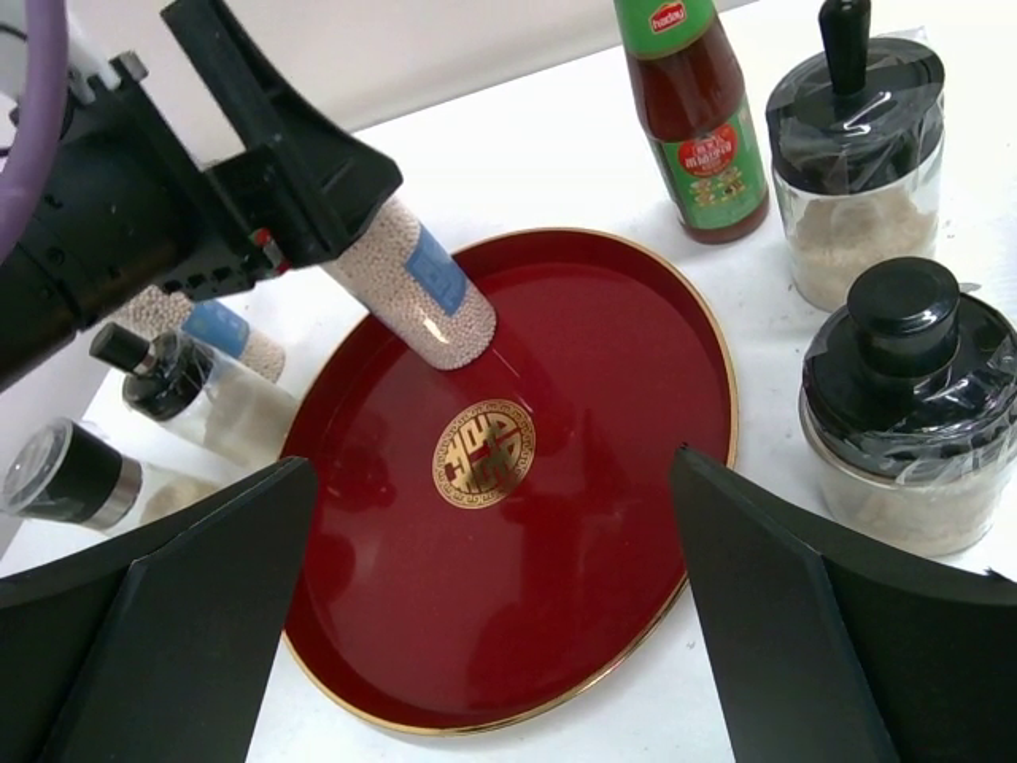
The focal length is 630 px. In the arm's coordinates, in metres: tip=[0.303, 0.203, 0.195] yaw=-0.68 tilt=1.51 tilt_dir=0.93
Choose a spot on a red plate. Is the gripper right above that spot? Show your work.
Red plate: pixel (493, 560)
Spot straight below the gripper: (688, 631)
Offset right in the picture ~ -0.096 m
Offset up in the picture ~ 0.049 m
Picture right, in the arm's axes = (cos(yaw), sin(yaw)) = (cos(-0.68), sin(-0.68)) = (0.778, -0.629)
Picture up, in the arm's axes = (-sin(yaw), cos(yaw)) = (0.629, 0.778)
Move = offset right * picture right + offset up * picture up = -0.096 * (0.778, -0.629) + 0.049 * (0.629, 0.778) = (-0.044, 0.099) m
Target = tip + move = (0.303, 0.203) + (-0.044, 0.099) = (0.259, 0.302) m
Length of the move = sqrt((-0.044)**2 + 0.099**2) = 0.108 m
Lined up (within 0.02 m)? 0.108 >= 0.02, so no
